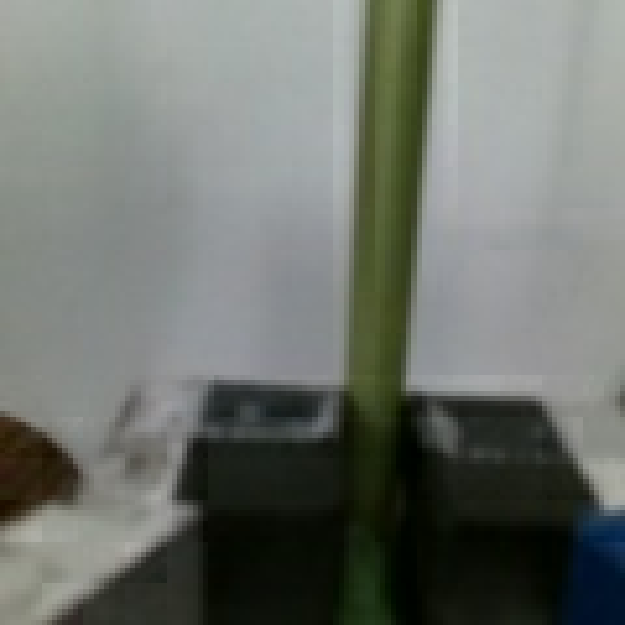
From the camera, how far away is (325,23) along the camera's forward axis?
24.1 centimetres

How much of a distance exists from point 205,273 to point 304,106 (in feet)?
0.208

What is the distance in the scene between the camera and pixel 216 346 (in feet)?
0.886

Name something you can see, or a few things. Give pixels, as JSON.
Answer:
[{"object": "stem", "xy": [388, 263]}]

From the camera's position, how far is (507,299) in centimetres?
25.9

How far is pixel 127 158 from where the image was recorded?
255mm

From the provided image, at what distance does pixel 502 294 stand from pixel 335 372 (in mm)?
61

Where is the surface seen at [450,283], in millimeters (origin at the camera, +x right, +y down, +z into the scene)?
(37, -18, 259)

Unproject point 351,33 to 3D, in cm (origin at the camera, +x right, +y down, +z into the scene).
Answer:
(0.4, -9.2, 24.1)

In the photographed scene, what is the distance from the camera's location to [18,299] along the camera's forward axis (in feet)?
0.881

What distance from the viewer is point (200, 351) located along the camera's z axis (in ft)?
0.889

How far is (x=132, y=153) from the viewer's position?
25.4 cm

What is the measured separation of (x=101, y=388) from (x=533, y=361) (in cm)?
14.8

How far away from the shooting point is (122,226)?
261mm

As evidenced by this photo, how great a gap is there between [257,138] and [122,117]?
43 mm
